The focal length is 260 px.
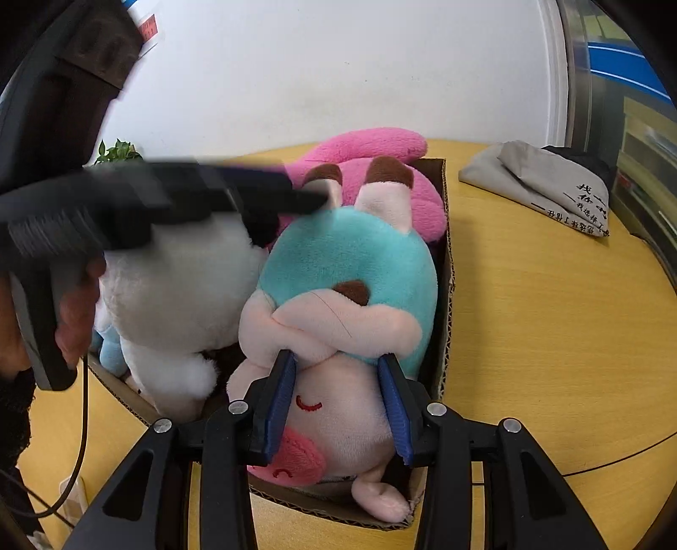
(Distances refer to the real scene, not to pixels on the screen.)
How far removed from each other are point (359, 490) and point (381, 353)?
62mm

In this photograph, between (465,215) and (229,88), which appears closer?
(465,215)

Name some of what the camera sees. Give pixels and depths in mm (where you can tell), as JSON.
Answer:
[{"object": "pig plush toy", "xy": [339, 305], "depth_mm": 112}, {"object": "cardboard box", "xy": [447, 271]}, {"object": "folded grey cloth bag", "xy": [546, 186], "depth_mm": 306}, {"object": "yellow wooden table", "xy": [550, 339], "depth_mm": 182}, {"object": "white plush", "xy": [178, 288], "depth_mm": 141}, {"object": "large pink plush", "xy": [381, 169], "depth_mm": 125}]

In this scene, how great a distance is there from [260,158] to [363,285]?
79.2cm

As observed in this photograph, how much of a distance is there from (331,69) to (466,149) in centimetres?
43.9

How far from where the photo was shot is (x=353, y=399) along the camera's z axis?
3.84 inches

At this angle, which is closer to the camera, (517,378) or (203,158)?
(517,378)

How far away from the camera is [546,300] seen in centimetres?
21.0

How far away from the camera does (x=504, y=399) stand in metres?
0.16

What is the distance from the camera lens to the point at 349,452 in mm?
88

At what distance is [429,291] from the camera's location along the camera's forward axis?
12.5cm

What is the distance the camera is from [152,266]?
128 mm

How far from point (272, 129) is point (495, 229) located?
0.75 metres

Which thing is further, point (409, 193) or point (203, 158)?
point (203, 158)

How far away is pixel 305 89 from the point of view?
59.4 centimetres

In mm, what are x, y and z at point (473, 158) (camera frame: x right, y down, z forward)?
(267, -258, 401)

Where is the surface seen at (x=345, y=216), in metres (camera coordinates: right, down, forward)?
(0.005, -0.037, 0.123)

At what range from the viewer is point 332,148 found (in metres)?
0.25
